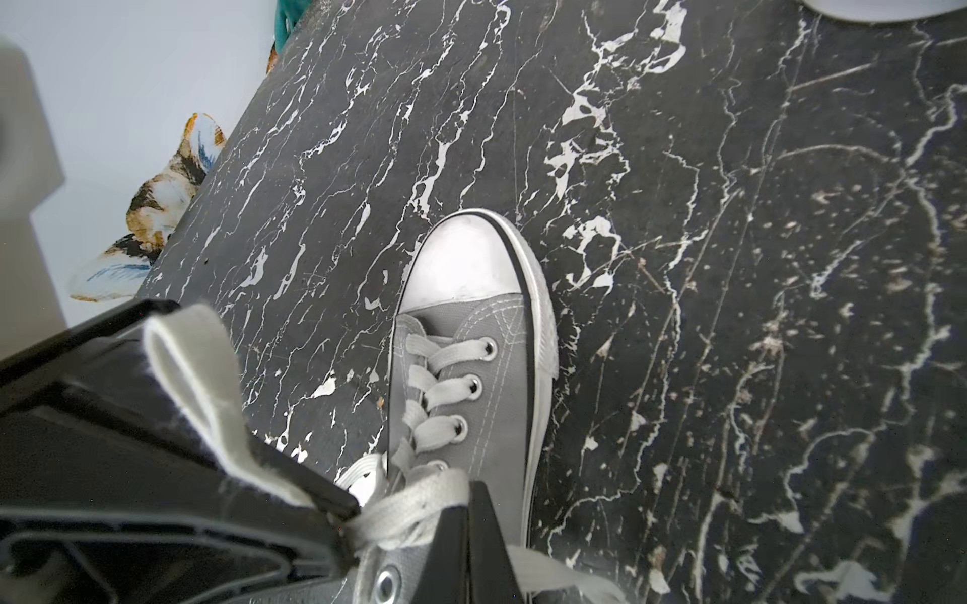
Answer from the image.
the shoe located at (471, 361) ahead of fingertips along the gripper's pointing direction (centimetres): 8.2
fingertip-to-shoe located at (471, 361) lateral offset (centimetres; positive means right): -0.5
